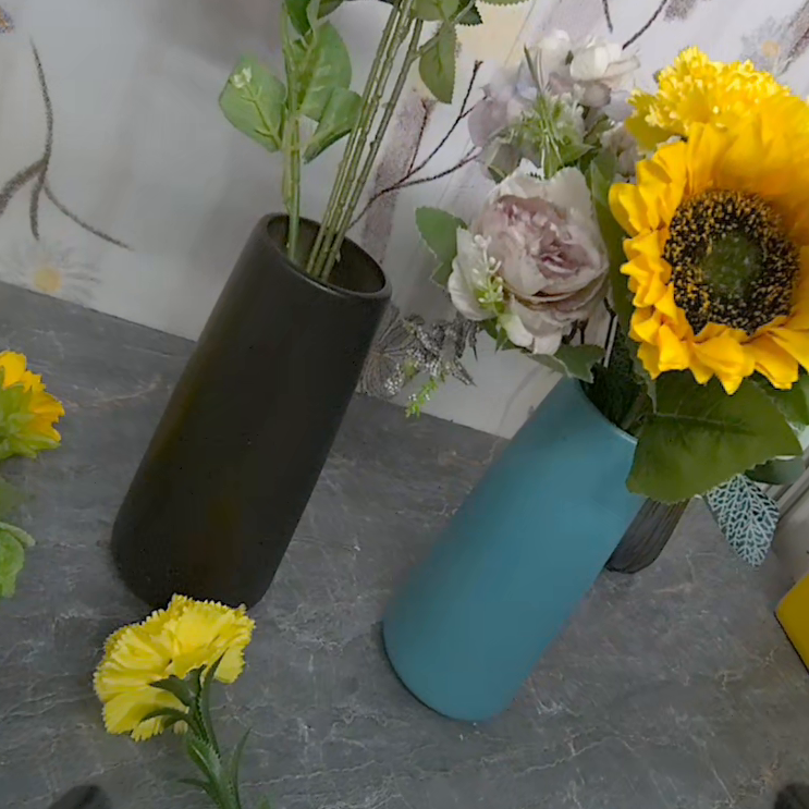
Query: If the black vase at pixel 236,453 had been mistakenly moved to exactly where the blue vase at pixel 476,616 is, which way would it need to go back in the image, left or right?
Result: left
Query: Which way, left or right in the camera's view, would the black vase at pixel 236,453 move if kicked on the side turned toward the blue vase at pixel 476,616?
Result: left
